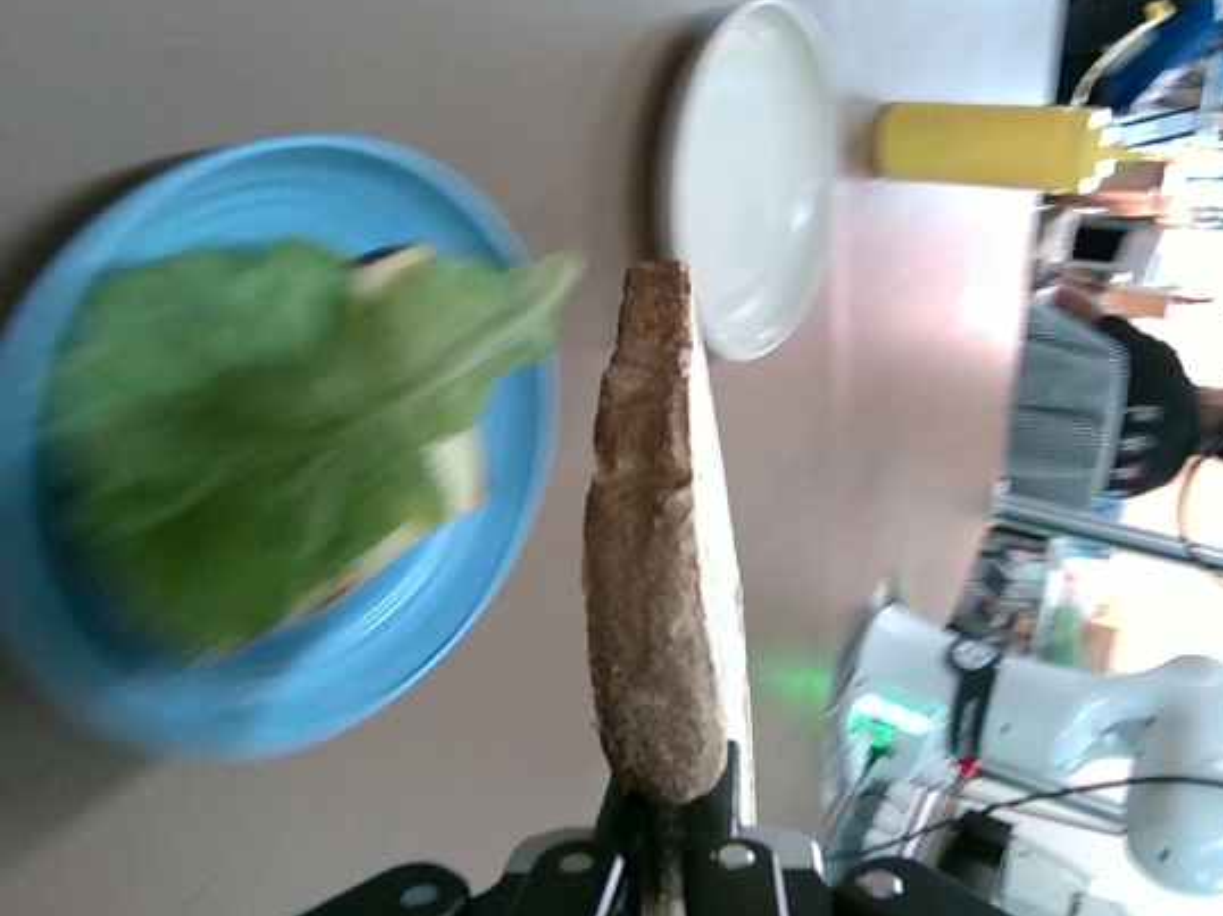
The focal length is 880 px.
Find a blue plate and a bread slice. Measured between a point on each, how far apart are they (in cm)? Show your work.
Blue plate: pixel (351, 194), depth ~ 29.8 cm
Bread slice: pixel (664, 587), depth ~ 12.4 cm
Difference in the image plane ~ 16.2 cm
Depth difference = 29.8 - 12.4 = 17.4 cm
Straight-line distance = sqrt(difference in the image plane**2 + depth difference**2) = sqrt(16.2**2 + 17.4**2) = 23.8 cm
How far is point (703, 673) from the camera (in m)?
0.128
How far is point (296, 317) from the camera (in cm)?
27.2
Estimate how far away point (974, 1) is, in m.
0.922
